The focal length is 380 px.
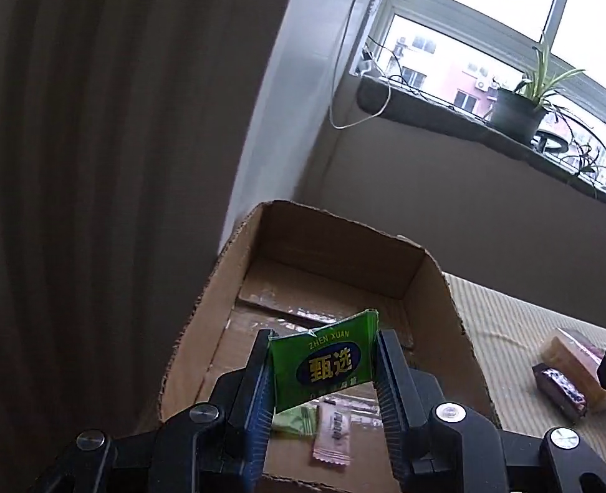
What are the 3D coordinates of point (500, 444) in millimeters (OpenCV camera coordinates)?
(40, 41, 64)

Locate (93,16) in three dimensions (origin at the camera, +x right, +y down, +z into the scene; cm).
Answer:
(-13.4, -14.2, 18.3)

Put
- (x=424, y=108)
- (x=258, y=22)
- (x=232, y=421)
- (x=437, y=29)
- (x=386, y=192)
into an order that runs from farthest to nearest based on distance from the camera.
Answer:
(x=437, y=29) → (x=386, y=192) → (x=424, y=108) → (x=258, y=22) → (x=232, y=421)

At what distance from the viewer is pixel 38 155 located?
0.669 feet

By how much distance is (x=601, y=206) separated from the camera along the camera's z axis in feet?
2.490

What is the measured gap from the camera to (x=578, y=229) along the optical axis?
79.4 centimetres

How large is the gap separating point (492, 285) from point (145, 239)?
879 millimetres

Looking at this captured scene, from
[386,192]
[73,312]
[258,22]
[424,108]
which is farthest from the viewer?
[386,192]

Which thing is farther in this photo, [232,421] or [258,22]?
[258,22]

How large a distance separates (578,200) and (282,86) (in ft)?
2.799

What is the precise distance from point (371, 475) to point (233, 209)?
183 millimetres

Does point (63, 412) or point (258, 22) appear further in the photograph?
point (63, 412)

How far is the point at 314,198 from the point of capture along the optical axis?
88.7 centimetres

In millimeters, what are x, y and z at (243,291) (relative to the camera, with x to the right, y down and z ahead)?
(-48, 36, 306)

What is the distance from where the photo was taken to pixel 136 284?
0.870 feet

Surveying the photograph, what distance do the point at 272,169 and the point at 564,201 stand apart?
77.0 centimetres

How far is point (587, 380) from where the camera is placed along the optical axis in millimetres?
296

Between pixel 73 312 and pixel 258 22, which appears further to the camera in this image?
pixel 73 312

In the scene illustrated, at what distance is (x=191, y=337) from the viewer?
7.18 inches

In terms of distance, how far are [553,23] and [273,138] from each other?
64.04 inches

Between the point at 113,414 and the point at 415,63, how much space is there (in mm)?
1555

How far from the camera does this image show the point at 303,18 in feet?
0.789

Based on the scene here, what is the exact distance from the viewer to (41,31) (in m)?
0.159
